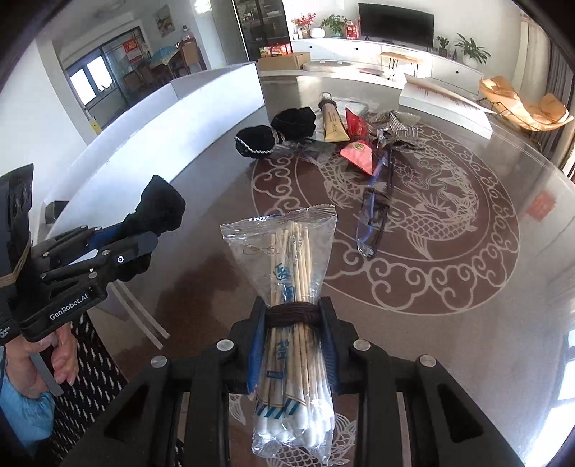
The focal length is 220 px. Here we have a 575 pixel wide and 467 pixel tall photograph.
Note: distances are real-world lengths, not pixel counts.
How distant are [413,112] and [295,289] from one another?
41.2 cm

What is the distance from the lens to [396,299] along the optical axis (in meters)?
0.163

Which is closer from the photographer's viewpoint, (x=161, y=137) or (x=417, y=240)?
(x=417, y=240)

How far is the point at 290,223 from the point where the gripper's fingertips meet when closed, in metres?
0.055

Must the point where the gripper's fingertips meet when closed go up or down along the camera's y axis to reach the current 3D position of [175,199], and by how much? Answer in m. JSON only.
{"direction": "up", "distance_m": 0.075}

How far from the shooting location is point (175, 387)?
0.199 ft

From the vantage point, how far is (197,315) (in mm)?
181

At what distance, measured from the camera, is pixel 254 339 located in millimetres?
83

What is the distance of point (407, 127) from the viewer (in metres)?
0.208

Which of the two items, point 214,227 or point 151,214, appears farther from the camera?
point 214,227

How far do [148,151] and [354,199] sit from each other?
0.283 m

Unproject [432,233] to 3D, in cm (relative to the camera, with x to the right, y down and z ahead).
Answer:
(14.0, -1.3, 18.7)

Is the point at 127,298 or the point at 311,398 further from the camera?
the point at 127,298

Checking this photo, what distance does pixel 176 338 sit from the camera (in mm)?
172

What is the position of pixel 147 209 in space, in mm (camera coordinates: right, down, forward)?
(-118, -30, 153)

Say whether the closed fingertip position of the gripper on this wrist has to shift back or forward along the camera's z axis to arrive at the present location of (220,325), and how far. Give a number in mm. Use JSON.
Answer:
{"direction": "forward", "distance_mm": 45}

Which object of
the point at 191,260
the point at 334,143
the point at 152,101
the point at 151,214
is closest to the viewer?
the point at 151,214

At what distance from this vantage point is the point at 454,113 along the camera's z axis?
0.914 feet

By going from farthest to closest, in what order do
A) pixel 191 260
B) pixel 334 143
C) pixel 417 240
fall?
pixel 334 143
pixel 191 260
pixel 417 240

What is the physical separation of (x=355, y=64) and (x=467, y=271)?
2969mm

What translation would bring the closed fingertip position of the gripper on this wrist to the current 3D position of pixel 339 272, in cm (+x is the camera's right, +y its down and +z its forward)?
(4.0, -1.4, 5.4)

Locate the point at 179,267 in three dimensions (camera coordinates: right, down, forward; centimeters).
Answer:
(-11.8, 2.2, 21.2)

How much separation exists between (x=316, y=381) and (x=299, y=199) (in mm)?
184

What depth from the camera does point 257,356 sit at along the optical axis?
0.079 m

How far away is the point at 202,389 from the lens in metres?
0.054

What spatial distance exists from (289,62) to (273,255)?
304.5cm

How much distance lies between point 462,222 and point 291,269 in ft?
0.655
